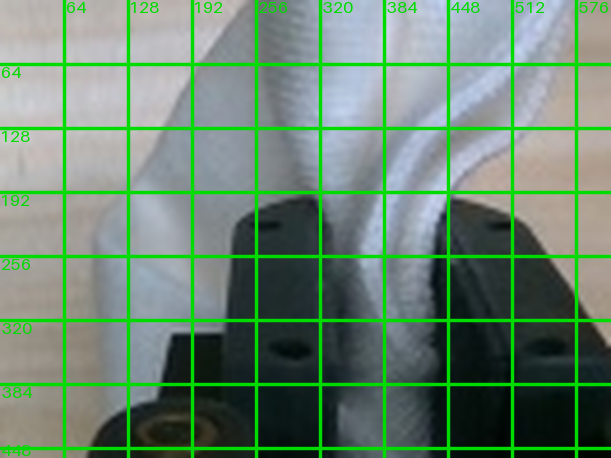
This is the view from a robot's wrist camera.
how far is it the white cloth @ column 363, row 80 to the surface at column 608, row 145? roughly 0.063 m
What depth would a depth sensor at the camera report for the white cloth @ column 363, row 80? roughly 0.115 m
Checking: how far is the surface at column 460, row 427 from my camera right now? roughly 0.093 m
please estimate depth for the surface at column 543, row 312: roughly 0.089 m
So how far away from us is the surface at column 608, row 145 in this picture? roughly 0.161 m
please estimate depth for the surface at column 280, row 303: roughly 0.090 m
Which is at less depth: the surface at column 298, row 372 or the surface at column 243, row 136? the surface at column 298, row 372
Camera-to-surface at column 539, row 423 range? roughly 0.082 m
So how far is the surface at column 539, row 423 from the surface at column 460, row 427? roughly 0.012 m
